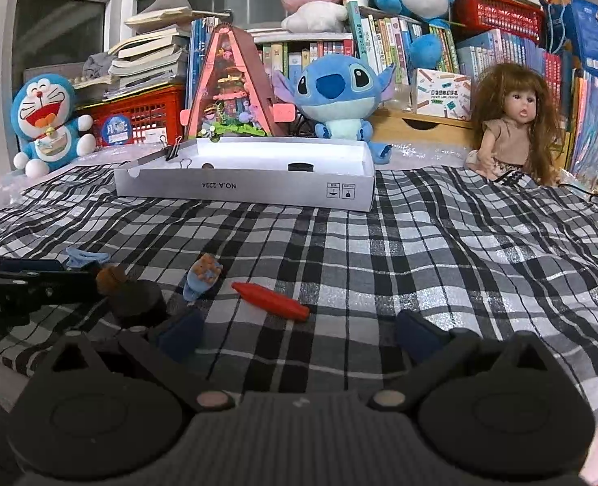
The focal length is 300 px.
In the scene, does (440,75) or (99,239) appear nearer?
(99,239)

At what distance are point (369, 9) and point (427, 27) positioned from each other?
130 mm

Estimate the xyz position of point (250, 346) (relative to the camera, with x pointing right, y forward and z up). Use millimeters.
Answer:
(-23, 137, -49)

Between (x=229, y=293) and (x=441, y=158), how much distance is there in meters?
0.484

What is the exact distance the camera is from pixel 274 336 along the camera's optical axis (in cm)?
14.4

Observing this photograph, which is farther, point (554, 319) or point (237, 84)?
point (237, 84)

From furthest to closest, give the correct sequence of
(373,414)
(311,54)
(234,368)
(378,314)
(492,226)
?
1. (311,54)
2. (492,226)
3. (378,314)
4. (234,368)
5. (373,414)

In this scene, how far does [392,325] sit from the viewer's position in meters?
0.152

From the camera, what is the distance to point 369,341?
0.143m

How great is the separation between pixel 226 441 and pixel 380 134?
22.95 inches

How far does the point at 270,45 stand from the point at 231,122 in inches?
8.19

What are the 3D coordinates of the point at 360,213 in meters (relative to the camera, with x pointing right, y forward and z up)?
(0.057, 0.278, 0.028)

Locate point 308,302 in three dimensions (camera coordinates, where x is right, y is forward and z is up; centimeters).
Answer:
(0.5, 16.8, -3.3)

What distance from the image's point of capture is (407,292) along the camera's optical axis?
17.4 cm

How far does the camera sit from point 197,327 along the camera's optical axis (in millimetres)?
122

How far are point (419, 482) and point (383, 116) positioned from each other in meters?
0.591

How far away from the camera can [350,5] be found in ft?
1.562

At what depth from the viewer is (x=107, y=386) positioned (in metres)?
0.053

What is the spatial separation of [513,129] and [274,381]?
543mm

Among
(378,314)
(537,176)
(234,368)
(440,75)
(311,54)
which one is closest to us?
(234,368)

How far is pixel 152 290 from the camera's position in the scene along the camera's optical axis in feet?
0.483

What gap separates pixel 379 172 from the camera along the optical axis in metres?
0.407

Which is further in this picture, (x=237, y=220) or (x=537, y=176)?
(x=537, y=176)
